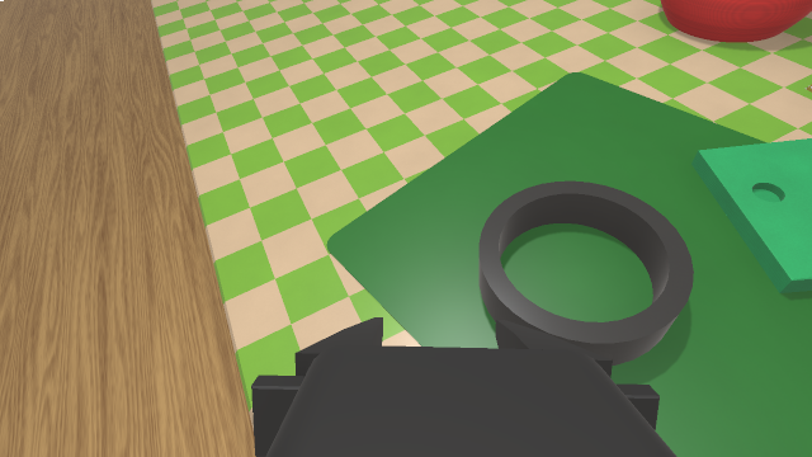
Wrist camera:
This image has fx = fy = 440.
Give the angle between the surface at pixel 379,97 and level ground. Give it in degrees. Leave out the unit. 0
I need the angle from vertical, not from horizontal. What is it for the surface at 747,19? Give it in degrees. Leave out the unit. 17
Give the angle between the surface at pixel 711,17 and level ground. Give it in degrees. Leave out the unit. 72
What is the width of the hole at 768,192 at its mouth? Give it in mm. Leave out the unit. 15
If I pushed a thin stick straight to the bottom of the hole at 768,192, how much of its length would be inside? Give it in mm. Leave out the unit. 5
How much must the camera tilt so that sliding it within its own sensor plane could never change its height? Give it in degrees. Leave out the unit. 41
